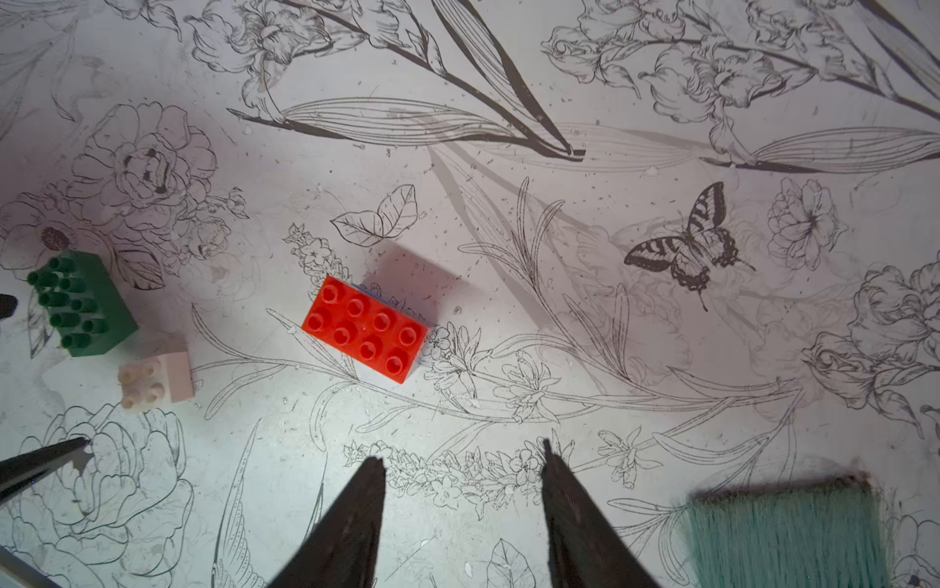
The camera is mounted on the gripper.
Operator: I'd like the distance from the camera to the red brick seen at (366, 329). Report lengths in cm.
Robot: Estimated at 18.1 centimetres.
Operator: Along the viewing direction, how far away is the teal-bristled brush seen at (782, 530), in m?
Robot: About 0.214 metres from the camera.
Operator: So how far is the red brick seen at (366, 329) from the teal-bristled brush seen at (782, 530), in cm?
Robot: approx 29.1 centimetres
